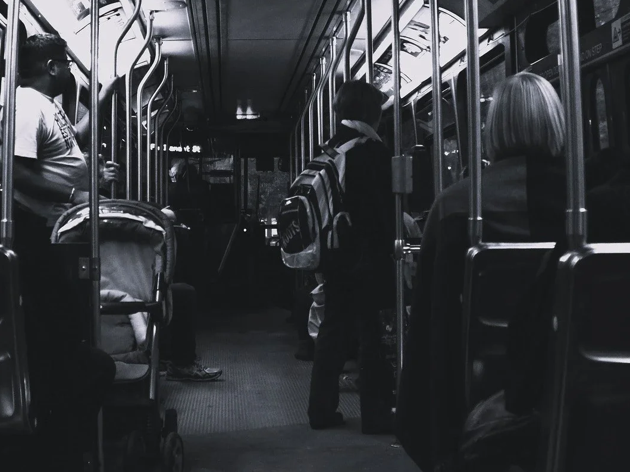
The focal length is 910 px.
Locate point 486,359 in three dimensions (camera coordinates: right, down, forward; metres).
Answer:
(0.46, 0.33, 2.47)

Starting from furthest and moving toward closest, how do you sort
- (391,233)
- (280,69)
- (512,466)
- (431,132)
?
1. (280,69)
2. (431,132)
3. (391,233)
4. (512,466)

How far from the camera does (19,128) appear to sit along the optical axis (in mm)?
3628

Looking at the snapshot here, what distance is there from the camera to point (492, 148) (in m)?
2.68

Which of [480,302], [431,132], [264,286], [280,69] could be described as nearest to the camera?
[480,302]

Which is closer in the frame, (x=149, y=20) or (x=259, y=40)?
(x=149, y=20)

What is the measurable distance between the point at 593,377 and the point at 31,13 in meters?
4.33

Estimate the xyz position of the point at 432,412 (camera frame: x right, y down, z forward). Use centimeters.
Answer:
(31, 48, 249)

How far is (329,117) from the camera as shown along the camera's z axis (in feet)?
34.0

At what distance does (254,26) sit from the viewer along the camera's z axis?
7.38 meters

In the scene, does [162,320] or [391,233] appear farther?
[391,233]

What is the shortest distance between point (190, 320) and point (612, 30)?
2.83 m

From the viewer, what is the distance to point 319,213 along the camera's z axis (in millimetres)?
4270

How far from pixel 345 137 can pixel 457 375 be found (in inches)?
80.0

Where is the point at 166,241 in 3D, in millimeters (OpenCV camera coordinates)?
(-606, 23, 3675)

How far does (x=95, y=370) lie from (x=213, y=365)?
3465 mm

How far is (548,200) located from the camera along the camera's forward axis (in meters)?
2.60

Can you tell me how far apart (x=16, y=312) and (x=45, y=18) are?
349 cm

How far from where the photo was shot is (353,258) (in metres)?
4.19

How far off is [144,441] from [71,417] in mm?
548

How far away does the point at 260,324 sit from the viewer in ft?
29.3

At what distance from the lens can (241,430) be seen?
4.33m

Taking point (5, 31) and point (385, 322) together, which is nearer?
point (5, 31)
